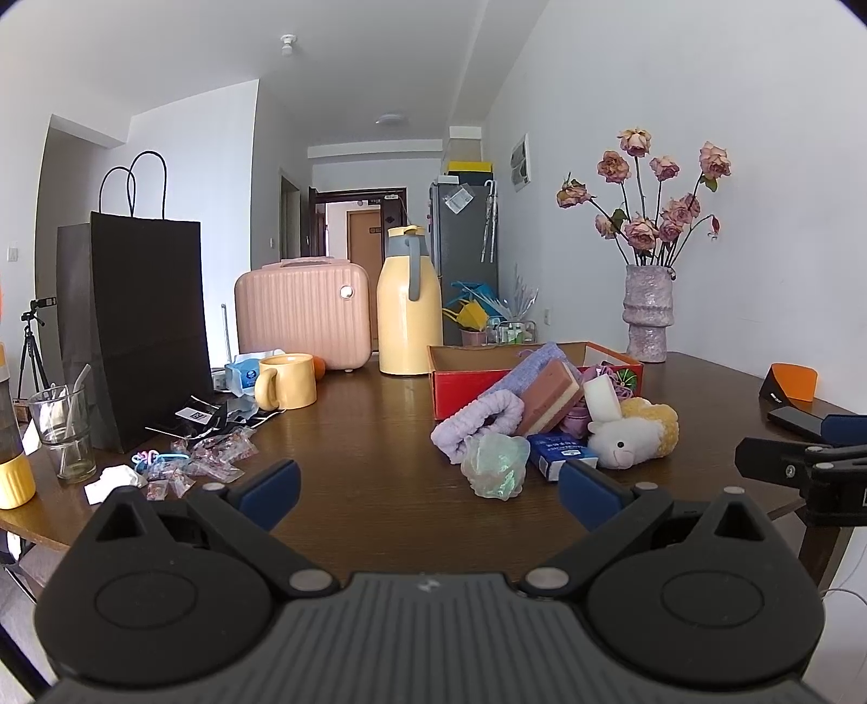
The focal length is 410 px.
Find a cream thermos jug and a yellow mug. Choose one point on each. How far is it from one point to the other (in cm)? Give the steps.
Cream thermos jug: pixel (407, 292), depth ≈ 79.2 cm
Yellow mug: pixel (287, 377), depth ≈ 61.5 cm
Difference in the image plane ≈ 24.4 cm
Depth difference = 79.2 - 61.5 = 17.7 cm
Straight-line distance = sqrt(difference in the image plane^2 + depth difference^2) = sqrt(24.4^2 + 17.7^2) = 30.1 cm
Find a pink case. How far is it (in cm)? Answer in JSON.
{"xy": [290, 304], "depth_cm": 82.4}
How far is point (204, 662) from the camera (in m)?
0.034
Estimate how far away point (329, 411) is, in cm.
61.4
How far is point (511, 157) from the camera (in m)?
2.727
